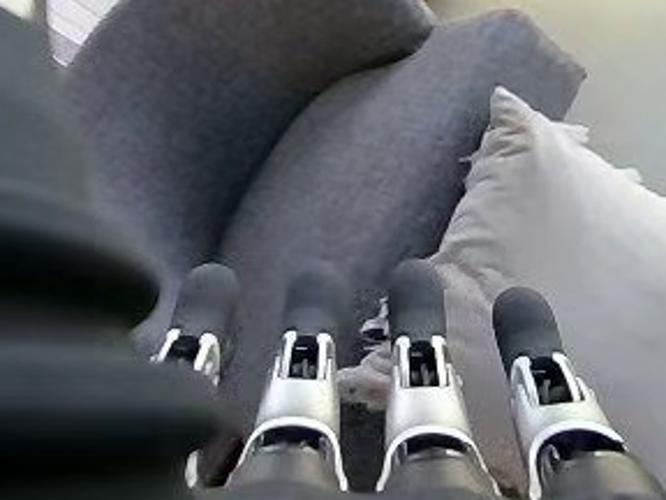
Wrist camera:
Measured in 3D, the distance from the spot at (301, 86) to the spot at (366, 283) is 56.1cm.
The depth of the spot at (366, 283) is 84.7cm.
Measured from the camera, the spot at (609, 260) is 76.0cm away.
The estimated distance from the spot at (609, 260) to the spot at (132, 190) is 81.0cm.
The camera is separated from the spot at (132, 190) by 124.9cm.
